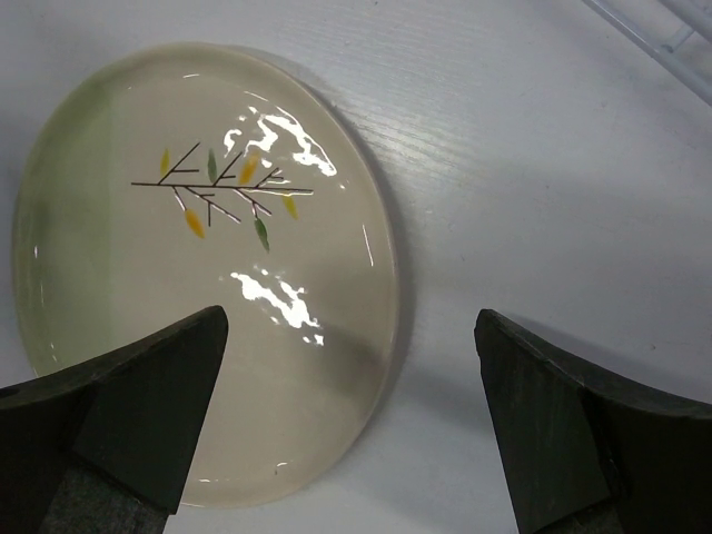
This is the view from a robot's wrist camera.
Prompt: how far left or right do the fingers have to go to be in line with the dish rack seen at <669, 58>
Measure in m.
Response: 0.104 m right, roughly.

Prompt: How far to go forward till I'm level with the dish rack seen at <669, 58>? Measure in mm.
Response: Roughly 61 mm ahead of the tips.

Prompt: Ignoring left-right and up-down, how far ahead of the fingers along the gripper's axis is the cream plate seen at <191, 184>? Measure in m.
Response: 0.076 m or so.

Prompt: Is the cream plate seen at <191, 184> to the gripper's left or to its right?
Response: Left, I think.

